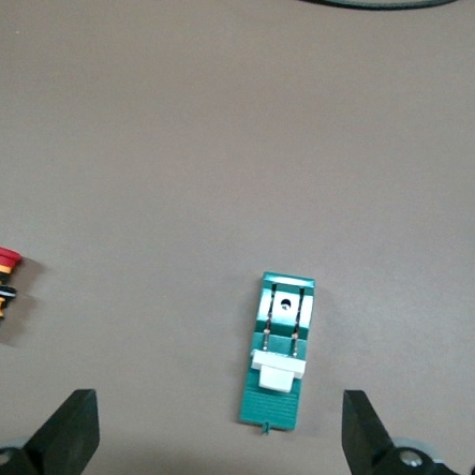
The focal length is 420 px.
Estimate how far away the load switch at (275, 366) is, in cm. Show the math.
Actual size ≈ 12.0 cm
Edge pixels: (265, 431), (290, 276)
Apparent size = √((290 - 265)² + (431 - 276)²) = 157 px
Depth = focal length · actual size / apparent size = 420 · 12.0 / 157 = 32.1 cm
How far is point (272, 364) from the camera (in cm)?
29.5
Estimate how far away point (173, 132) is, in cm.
40.9
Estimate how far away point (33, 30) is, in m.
0.45
